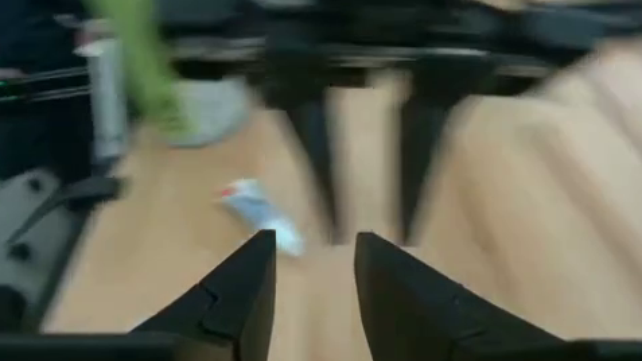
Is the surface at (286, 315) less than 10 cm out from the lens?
no
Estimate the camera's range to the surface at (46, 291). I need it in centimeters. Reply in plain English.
The camera is separated from the surface at (46, 291) by 33 cm.
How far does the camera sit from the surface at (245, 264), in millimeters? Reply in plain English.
Relative to the camera, the surface at (245, 264) sits at a depth of 83 mm.
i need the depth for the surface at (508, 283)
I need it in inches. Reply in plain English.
The surface at (508, 283) appears at a camera distance of 12 in.
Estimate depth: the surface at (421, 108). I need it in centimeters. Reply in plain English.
The surface at (421, 108) appears at a camera distance of 18 cm.
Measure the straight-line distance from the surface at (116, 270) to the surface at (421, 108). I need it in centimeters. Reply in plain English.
The surface at (116, 270) and the surface at (421, 108) sit about 28 cm from each other.
